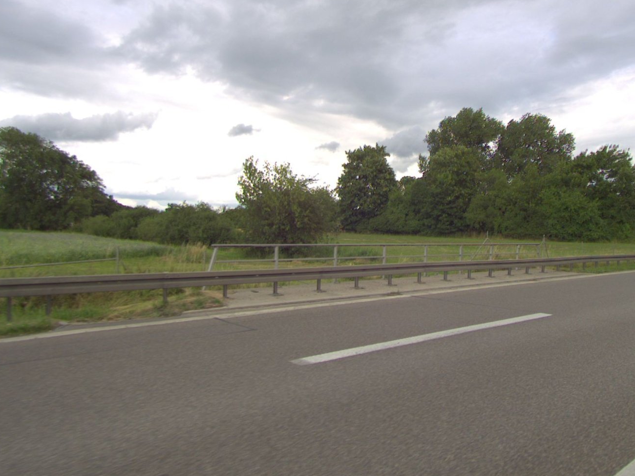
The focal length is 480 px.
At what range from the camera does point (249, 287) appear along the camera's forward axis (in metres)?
12.6

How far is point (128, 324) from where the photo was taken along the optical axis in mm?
8348

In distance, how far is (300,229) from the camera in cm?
4101

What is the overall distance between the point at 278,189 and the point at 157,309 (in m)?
30.2

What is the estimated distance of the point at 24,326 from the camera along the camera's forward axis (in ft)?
25.4

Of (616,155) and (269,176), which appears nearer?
(269,176)

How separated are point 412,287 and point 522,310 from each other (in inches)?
156

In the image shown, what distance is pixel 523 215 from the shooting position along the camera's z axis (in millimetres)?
76085

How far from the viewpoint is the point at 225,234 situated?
54455mm

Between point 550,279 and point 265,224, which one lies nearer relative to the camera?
point 550,279

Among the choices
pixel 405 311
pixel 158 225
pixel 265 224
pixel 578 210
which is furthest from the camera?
pixel 578 210

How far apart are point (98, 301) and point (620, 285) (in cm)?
1524

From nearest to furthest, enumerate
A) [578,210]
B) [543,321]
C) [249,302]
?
[543,321] → [249,302] → [578,210]

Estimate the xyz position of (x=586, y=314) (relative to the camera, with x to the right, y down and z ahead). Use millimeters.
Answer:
(5287, 1439, 9315)

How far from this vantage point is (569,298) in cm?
1181

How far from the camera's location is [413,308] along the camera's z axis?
397 inches

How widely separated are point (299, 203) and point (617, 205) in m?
53.5

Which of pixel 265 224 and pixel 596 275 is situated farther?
pixel 265 224

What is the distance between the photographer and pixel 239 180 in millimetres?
39540

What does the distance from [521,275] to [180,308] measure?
13099 mm

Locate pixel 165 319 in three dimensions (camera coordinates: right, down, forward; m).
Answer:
(-2.75, 1.41, 8.91)

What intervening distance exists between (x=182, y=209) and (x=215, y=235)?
28.7ft

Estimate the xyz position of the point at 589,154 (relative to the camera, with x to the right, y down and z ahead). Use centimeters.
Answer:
(4295, -1275, 7474)
